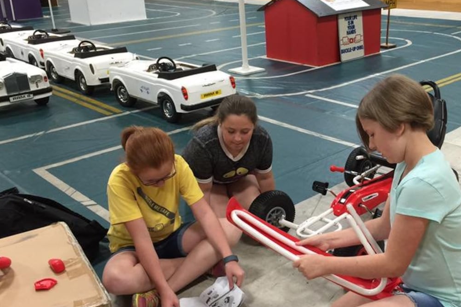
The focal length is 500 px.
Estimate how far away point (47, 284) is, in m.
2.078
